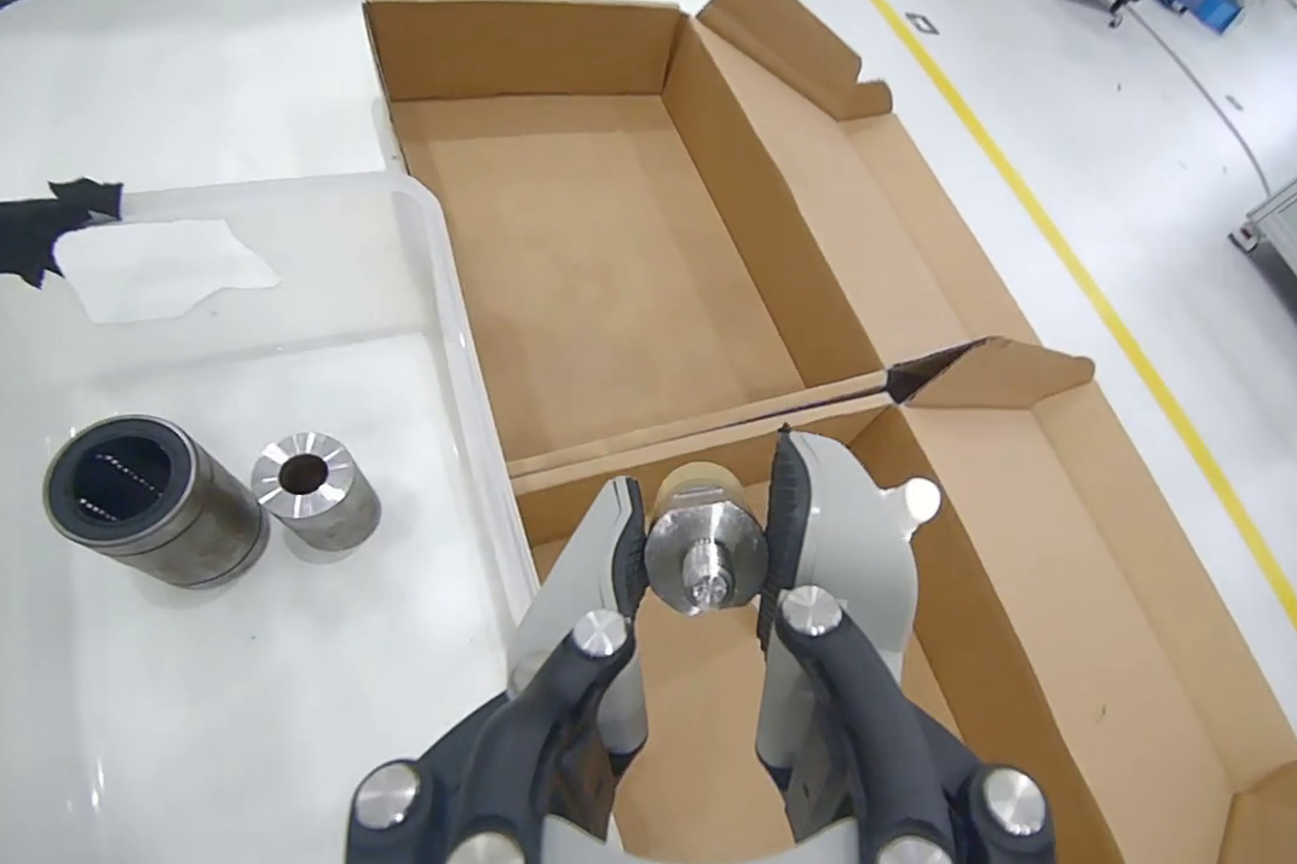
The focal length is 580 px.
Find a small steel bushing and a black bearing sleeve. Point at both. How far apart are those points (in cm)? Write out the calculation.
Small steel bushing: pixel (312, 493), depth ≈ 23.4 cm
Black bearing sleeve: pixel (154, 518), depth ≈ 19.7 cm
Gap in the image plane ≈ 3.6 cm
Depth gap = 23.4 - 19.7 = 3.7 cm
Straight-line distance = √(gap in the image plane² + depth gap²) = √(3.6² + 3.7²) = 5.2 cm
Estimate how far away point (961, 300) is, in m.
0.502
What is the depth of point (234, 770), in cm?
23.2
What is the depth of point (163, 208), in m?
0.214
